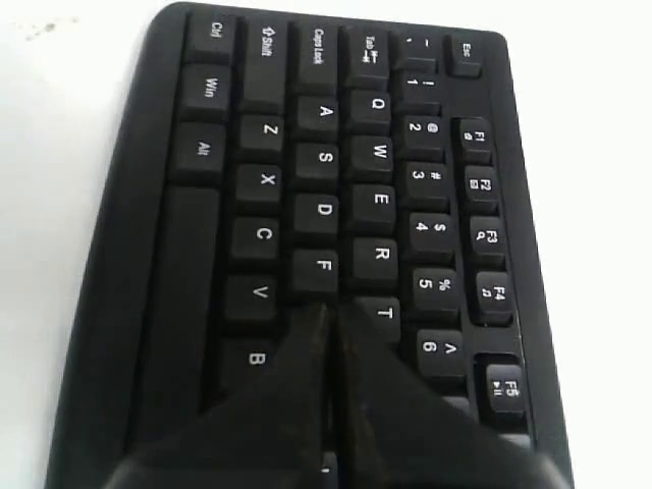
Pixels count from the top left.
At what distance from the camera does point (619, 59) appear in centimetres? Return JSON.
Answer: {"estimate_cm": 23.6}
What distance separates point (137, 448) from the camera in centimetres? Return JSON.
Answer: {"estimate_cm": 13.4}
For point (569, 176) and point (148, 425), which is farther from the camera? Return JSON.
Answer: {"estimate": "point (569, 176)"}
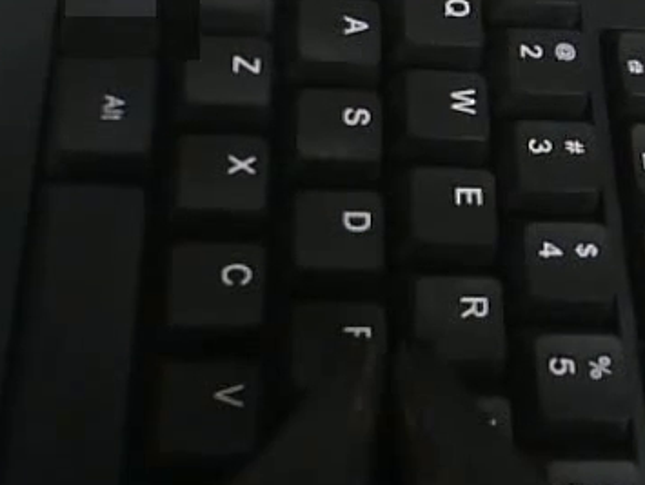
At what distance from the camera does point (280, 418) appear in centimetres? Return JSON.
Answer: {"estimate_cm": 13.7}
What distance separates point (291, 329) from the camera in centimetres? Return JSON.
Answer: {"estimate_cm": 14.0}
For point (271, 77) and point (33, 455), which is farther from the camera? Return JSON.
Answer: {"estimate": "point (271, 77)"}
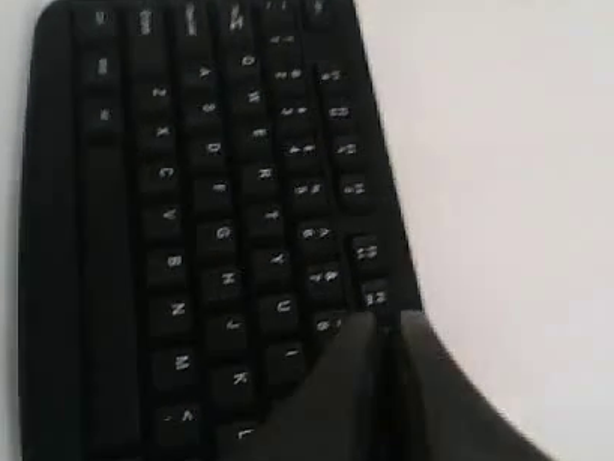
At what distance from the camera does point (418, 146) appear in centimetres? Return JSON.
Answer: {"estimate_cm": 34.3}
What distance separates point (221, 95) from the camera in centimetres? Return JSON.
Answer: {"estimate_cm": 31.9}
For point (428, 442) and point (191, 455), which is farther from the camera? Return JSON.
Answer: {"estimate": "point (191, 455)"}
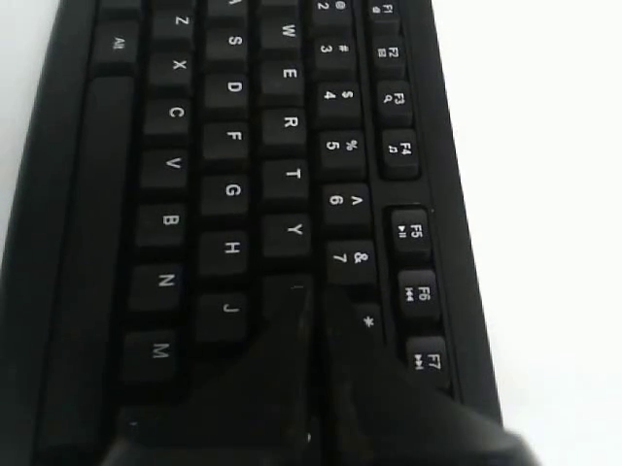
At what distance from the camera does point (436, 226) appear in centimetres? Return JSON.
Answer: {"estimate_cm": 15.0}
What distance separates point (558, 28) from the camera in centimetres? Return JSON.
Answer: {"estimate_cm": 20.4}
